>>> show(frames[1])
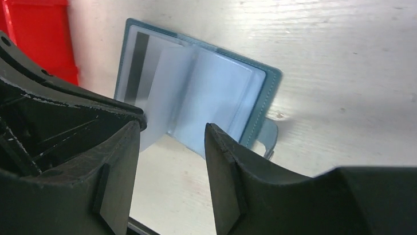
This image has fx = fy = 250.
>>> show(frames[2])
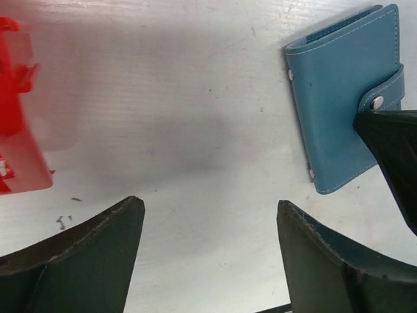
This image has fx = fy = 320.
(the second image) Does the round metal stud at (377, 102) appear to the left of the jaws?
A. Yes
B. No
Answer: B. No
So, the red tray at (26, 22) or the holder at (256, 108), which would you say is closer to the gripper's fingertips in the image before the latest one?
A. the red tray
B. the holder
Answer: B. the holder
